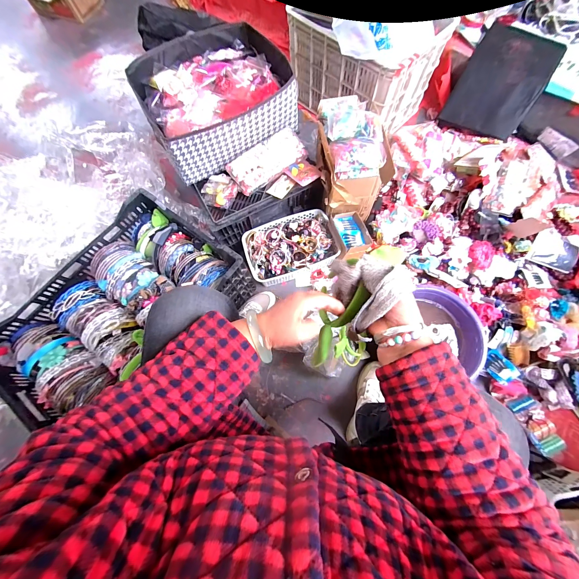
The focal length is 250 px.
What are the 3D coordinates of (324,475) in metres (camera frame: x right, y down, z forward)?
(0.033, 0.173, 0.235)

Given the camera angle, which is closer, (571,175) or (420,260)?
(420,260)

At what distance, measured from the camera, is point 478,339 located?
2.338ft

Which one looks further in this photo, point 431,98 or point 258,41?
point 431,98

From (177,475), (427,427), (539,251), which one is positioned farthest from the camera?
(539,251)

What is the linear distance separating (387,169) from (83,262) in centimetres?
90.1

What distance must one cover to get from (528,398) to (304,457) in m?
0.829

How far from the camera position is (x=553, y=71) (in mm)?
918

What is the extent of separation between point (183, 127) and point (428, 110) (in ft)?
3.510

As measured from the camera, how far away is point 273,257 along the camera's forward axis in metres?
0.792

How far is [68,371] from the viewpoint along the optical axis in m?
0.646

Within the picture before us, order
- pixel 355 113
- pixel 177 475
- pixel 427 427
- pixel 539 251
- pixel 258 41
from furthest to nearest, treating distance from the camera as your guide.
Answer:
pixel 539 251, pixel 258 41, pixel 355 113, pixel 427 427, pixel 177 475

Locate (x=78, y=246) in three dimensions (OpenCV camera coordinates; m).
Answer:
(-0.632, -0.128, 0.754)

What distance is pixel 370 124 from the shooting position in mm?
659

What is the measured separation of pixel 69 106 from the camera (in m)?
1.273

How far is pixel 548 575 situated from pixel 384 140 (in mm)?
827

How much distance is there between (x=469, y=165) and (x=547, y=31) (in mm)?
682

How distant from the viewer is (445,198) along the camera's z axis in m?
0.967

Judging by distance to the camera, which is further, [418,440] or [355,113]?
[355,113]

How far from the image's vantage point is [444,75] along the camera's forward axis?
3.384 feet

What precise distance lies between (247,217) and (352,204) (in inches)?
12.85

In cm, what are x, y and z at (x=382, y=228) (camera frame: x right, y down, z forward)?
(31.9, -21.0, 86.0)

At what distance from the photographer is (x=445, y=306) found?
2.509 ft
